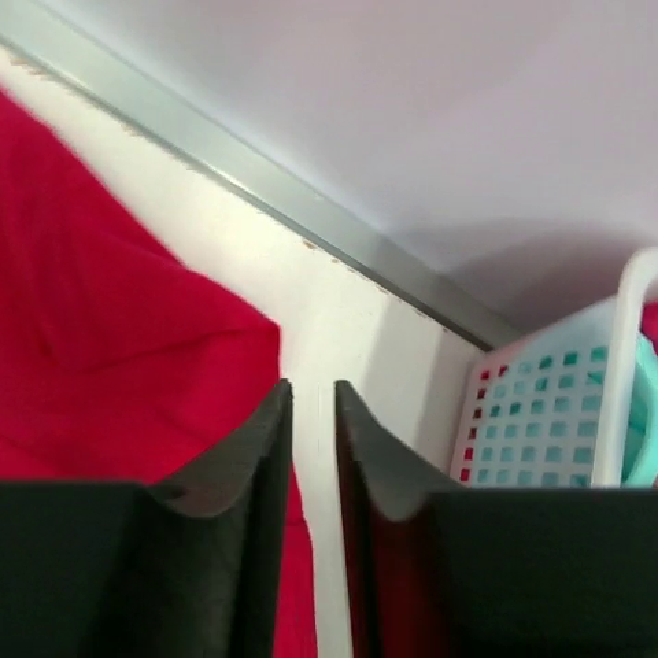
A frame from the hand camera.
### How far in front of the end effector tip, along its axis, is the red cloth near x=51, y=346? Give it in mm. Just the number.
28

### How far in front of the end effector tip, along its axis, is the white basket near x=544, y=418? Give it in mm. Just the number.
31

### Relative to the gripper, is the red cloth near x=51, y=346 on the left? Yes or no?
yes

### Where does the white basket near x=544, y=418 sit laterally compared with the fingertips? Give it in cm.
right by 9.5

